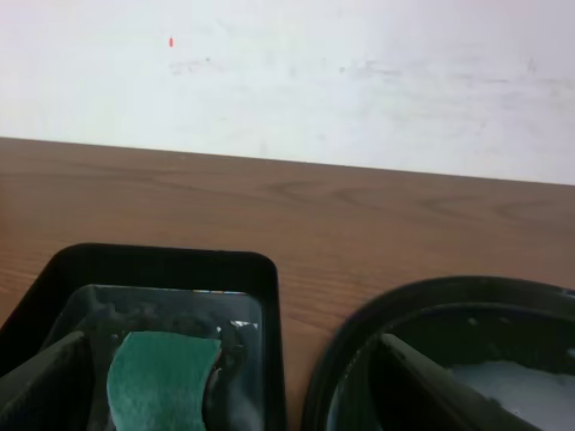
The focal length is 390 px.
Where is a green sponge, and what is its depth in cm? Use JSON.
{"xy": [164, 360], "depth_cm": 25.3}
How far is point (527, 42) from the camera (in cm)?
49.7
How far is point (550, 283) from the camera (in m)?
0.380
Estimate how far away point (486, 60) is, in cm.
51.2
